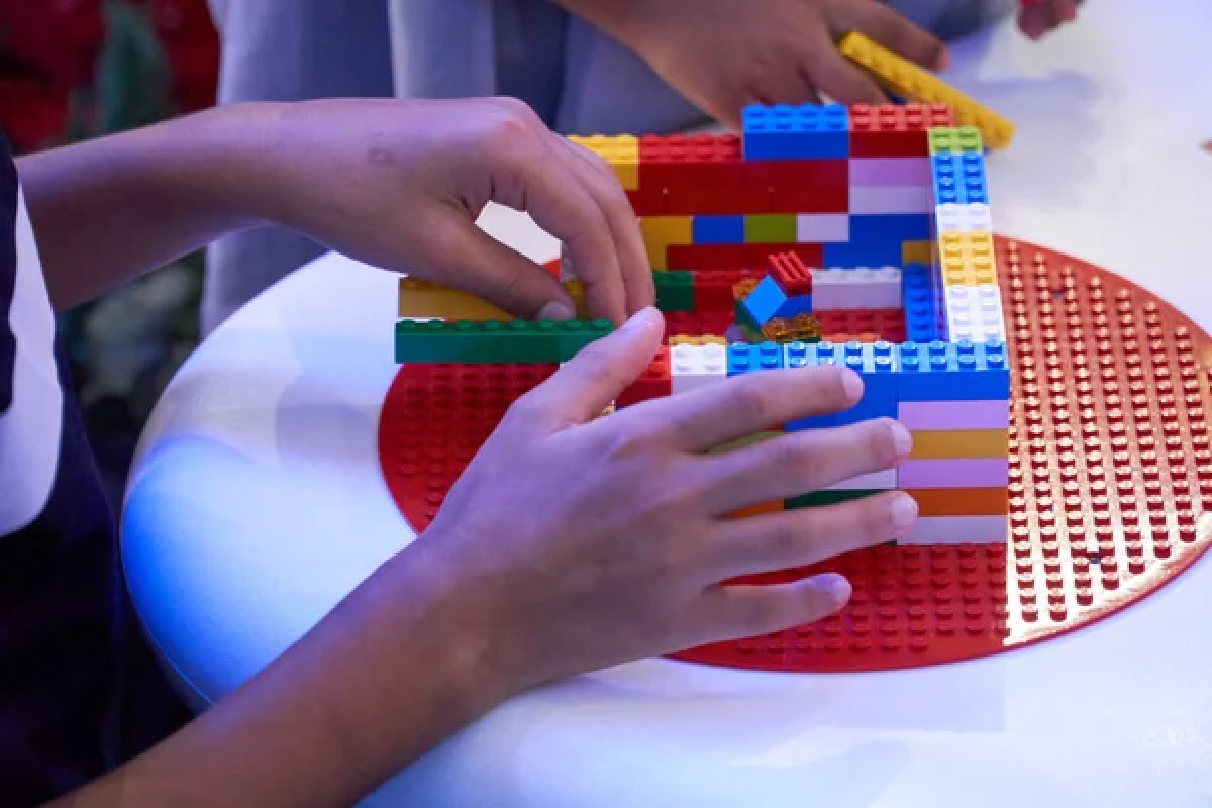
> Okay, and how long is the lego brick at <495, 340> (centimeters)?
6.3
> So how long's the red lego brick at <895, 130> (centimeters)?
3.2
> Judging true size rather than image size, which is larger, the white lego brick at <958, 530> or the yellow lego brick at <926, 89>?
yellow lego brick
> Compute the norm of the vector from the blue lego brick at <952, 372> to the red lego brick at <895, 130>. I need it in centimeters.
12.7
